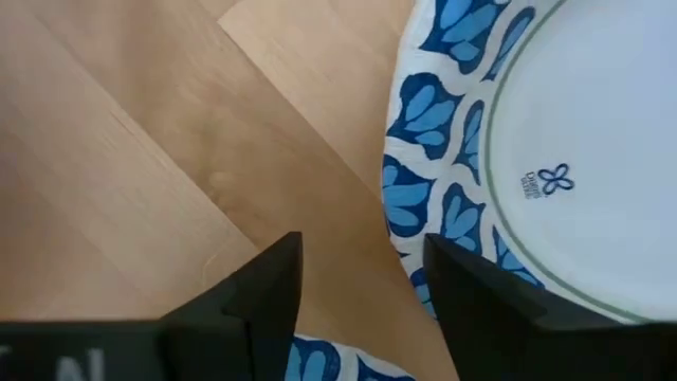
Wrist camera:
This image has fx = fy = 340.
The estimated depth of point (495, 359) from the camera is 3 in.
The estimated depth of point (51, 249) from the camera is 5 in.
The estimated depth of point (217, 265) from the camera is 5 in.
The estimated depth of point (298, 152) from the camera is 5 in.
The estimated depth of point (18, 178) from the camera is 5 in.
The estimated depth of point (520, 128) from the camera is 5 in.
